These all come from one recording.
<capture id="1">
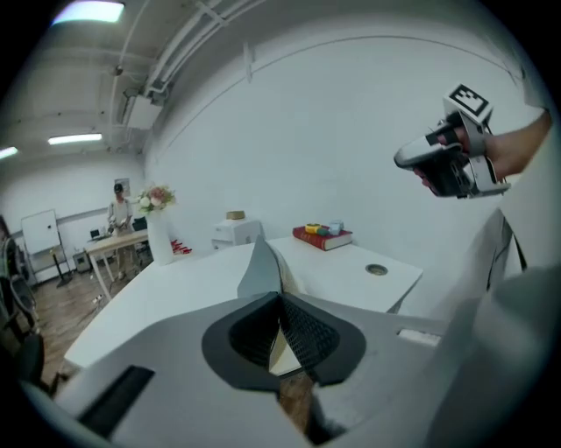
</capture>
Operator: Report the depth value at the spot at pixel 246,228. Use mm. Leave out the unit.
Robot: 929
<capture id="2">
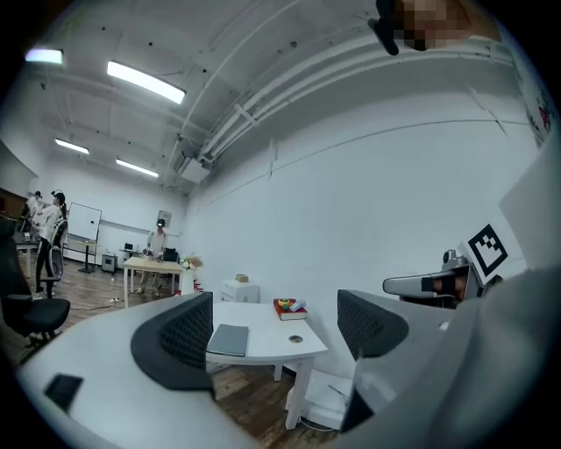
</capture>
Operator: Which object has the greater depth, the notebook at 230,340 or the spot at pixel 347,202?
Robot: spot at pixel 347,202
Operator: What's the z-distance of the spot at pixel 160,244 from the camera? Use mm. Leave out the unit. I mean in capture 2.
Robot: 2486
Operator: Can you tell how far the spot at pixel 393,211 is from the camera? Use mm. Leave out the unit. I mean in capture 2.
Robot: 731
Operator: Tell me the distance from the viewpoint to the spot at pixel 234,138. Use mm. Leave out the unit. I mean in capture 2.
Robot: 1791
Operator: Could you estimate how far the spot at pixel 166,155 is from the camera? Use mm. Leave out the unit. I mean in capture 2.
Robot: 2785
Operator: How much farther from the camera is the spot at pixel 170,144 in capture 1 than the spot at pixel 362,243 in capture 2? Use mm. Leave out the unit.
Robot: 833
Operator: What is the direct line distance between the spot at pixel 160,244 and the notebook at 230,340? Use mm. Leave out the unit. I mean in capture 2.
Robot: 3299
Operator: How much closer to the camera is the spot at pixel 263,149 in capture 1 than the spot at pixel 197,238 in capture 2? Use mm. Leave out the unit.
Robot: 1981
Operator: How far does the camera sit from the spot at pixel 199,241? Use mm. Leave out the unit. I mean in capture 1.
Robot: 1667
